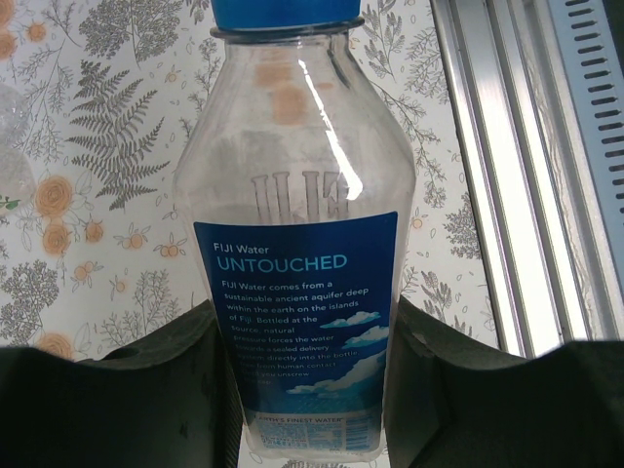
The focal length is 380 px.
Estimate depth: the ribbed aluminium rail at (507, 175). About 12.0 inches.
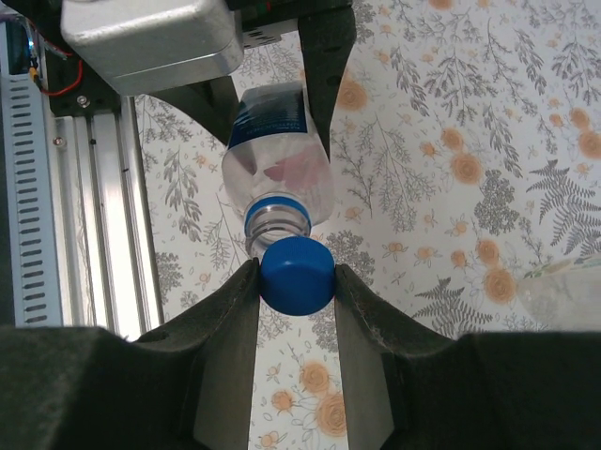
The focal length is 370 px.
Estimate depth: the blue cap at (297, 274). About 5.3 inches.
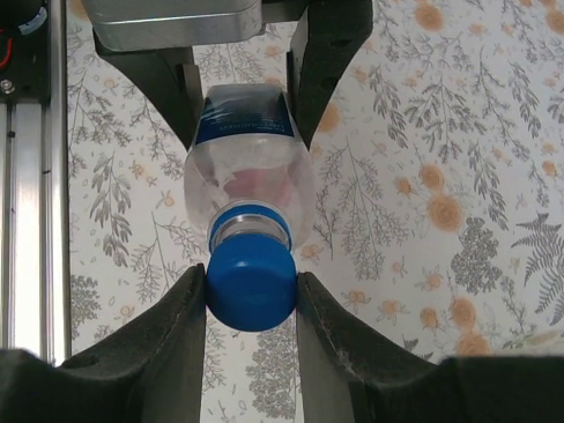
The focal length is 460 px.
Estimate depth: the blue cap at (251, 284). About 5.0 inches.
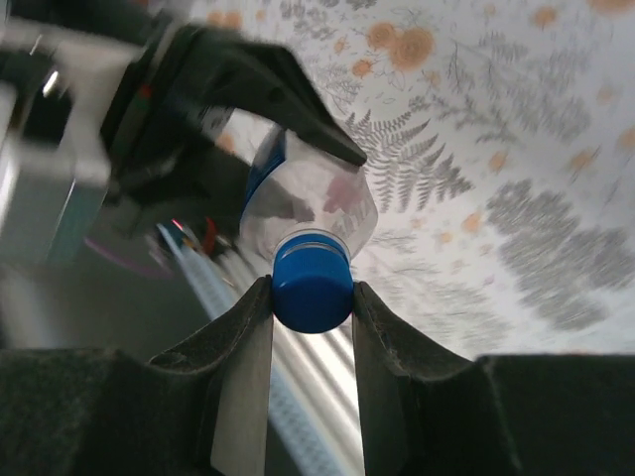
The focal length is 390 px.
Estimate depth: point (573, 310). About 12.0 inches.
